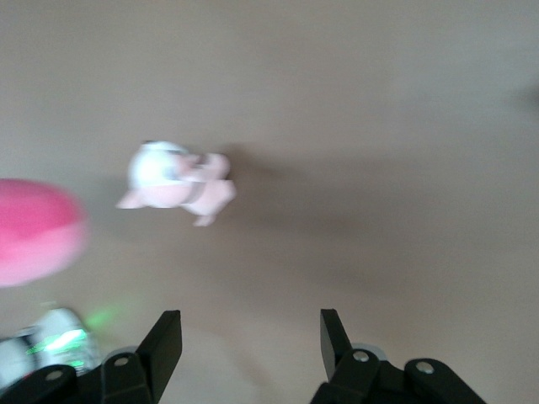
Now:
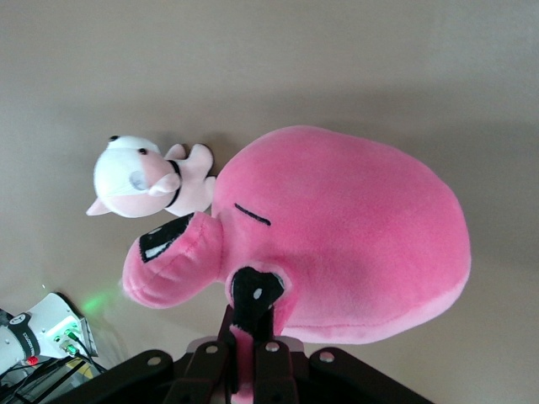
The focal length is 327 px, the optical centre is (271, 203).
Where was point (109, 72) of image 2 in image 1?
[139, 98]
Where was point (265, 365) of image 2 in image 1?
on the gripper
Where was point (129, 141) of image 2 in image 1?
[161, 145]
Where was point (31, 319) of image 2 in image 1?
[40, 332]
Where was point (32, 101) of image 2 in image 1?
[65, 125]
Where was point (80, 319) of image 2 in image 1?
[87, 333]
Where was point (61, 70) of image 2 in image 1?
[96, 98]
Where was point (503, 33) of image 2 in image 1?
[444, 59]
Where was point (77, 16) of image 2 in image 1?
[117, 54]
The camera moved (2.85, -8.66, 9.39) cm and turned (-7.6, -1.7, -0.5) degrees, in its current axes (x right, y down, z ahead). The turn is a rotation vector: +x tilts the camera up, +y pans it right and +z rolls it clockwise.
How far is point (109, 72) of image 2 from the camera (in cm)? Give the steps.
Match in image 1: (139, 98)
Lens distortion: small
Corrected for the turn = (139, 98) rotated by (7.6, 1.7, 0.5) degrees = (145, 48)
Disparity in x = 145 - 109 = 36 px
Pixels from centre = 145 - 271 = -126 px
Depth = (focal length × move right - pixels from centre × move ahead) / disparity = (327 × 2.85 - (-126) × 9.39) / 36 = (931.95 - (-1183.14)) / 36 = 2115.09 / 36 = 58.8 cm
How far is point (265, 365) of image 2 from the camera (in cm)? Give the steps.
Match in image 1: it moves with the camera, so can't triangulate
Depth ≈ 10.5 cm
